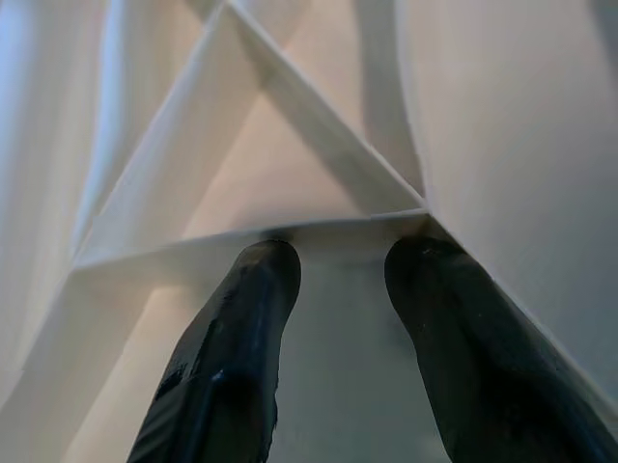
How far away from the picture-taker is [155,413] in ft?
0.19

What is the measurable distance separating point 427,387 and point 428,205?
0.04m

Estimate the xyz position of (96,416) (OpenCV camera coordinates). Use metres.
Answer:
(-0.066, 0.055, 0.117)

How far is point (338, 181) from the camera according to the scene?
0.12 m

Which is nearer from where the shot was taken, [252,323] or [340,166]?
[252,323]

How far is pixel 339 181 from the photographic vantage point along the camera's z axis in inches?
4.53

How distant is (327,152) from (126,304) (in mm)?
79

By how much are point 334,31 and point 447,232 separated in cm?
7.8

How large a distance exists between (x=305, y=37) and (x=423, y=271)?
0.305 ft

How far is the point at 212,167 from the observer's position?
132mm

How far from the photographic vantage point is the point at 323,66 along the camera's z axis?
0.424ft

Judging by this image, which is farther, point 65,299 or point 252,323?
point 65,299

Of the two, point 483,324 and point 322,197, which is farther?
point 322,197

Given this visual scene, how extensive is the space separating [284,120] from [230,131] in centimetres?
1.9

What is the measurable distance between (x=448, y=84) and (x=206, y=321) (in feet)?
0.30

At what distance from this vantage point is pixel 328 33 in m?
0.13

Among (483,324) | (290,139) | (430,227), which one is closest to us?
(483,324)

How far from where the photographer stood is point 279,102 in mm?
135

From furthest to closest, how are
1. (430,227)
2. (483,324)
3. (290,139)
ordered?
(290,139) → (430,227) → (483,324)

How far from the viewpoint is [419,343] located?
0.08 metres

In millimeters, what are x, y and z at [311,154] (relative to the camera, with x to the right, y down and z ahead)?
(-1, -24, 124)

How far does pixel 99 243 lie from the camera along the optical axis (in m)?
0.11

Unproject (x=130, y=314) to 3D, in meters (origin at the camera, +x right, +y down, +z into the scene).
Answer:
(-0.058, 0.026, 0.123)
